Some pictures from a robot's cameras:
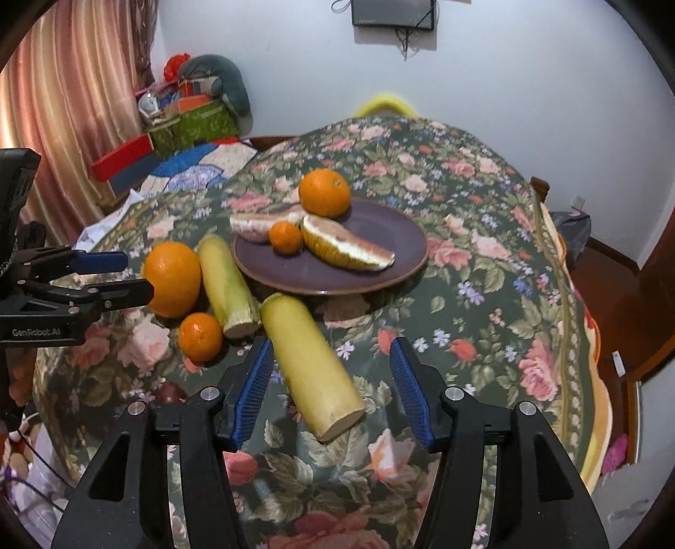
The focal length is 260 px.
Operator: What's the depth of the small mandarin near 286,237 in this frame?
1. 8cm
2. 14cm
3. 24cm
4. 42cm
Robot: 3.
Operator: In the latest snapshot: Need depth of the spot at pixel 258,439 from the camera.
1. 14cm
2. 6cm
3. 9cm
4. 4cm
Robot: 1.
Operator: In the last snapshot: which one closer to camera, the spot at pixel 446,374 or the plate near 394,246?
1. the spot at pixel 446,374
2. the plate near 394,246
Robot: 1.
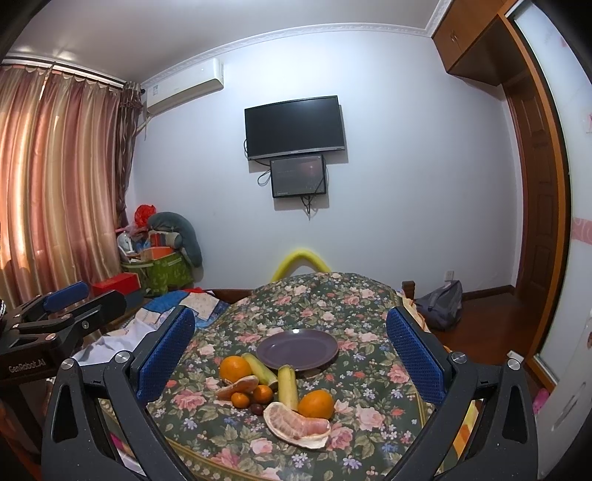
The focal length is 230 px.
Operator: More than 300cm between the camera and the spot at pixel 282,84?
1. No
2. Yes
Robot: 1.
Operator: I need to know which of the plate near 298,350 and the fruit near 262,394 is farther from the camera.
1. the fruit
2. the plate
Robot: 2.
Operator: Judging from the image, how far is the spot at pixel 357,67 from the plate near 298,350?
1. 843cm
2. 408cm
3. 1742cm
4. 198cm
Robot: 4.
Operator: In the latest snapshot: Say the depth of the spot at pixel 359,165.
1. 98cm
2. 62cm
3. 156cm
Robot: 3.
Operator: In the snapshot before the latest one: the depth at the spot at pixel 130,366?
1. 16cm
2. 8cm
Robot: 1.
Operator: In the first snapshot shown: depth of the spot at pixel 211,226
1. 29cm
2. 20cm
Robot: 1.
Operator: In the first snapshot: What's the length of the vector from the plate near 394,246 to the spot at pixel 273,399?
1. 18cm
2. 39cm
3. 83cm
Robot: 1.
